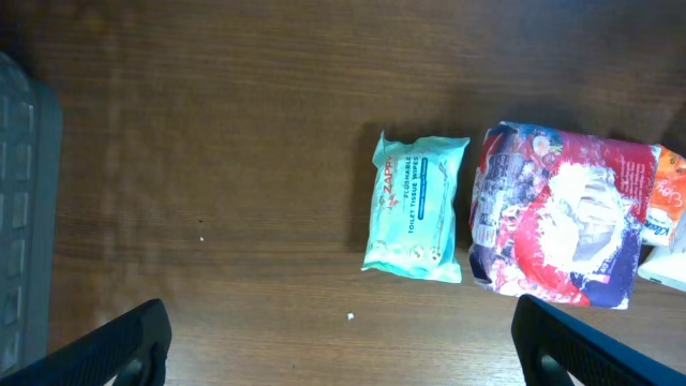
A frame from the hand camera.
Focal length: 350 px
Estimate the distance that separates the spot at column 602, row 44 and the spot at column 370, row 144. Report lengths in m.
0.235 m
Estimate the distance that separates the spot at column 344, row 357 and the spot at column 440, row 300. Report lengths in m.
0.103 m
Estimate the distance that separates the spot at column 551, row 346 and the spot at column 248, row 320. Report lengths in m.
0.288 m
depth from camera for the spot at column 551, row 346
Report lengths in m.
0.079 m
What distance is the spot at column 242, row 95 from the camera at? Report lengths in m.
0.315 m
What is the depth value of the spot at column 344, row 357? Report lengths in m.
0.322 m
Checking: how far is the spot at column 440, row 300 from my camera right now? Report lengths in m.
0.322 m
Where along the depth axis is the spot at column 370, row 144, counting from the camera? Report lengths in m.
0.318 m
